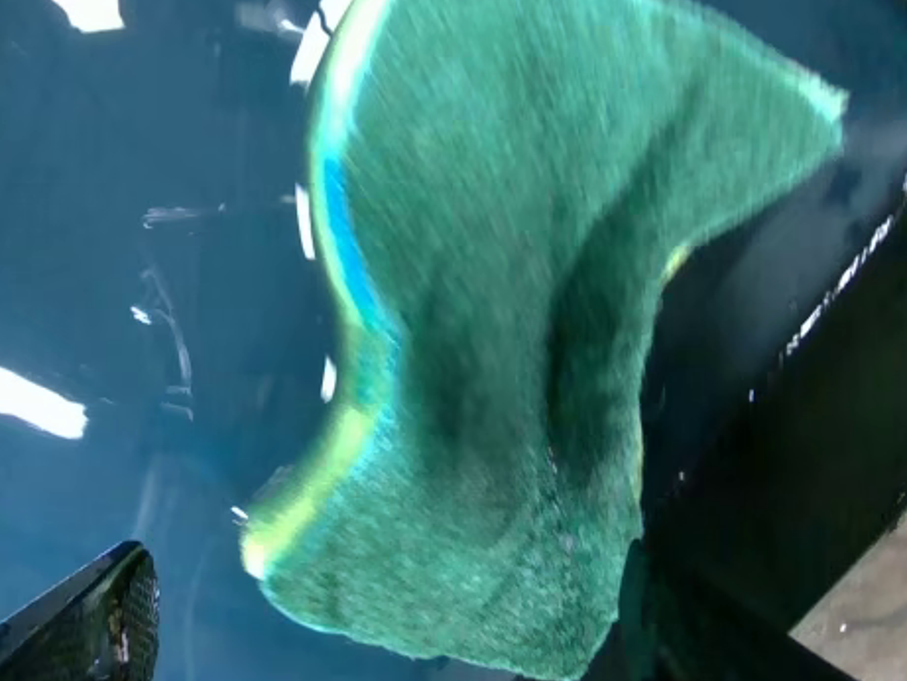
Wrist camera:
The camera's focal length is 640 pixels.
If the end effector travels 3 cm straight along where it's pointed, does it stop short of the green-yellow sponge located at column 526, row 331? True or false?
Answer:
False.
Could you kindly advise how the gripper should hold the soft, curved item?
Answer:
Squeeze gently at its narrow middle
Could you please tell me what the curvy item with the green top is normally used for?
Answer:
It looks like a sponge, normally used for scrubbing and cleaning surfaces such as dishes.
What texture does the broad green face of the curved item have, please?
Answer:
Fuzzy and fibrous
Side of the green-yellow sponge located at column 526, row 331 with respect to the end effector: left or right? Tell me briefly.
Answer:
The green-yellow sponge located at column 526, row 331? right.
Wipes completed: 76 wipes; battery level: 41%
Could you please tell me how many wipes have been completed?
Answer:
76 wipes
